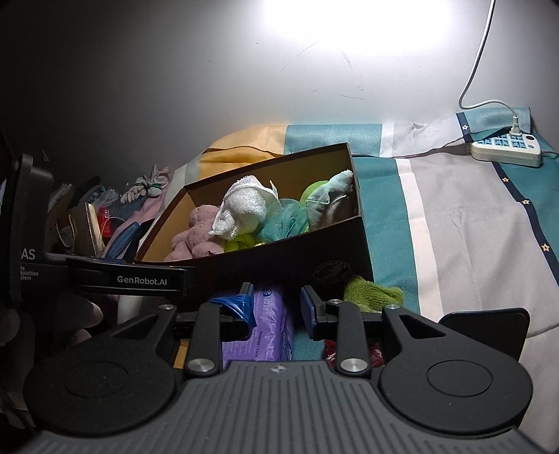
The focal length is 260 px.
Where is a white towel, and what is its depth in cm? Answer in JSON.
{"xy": [249, 202], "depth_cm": 34.6}
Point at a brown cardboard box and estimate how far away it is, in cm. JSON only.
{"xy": [321, 259], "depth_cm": 27.3}
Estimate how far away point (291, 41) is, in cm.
49.4
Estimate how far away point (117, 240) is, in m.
0.65
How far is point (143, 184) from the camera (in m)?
0.89
